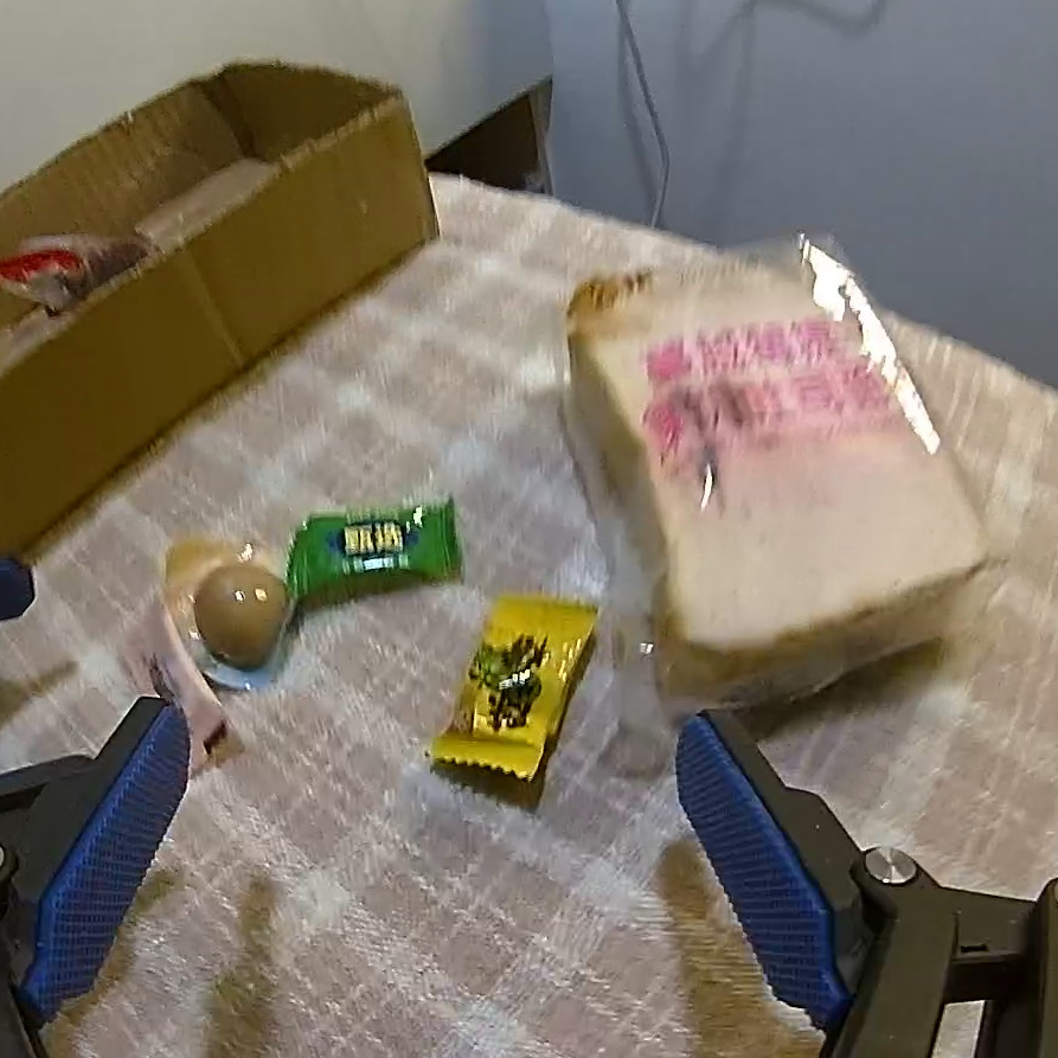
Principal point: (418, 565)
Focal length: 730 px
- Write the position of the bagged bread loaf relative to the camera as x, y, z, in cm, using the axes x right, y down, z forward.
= (7.3, -0.7, 14.2)
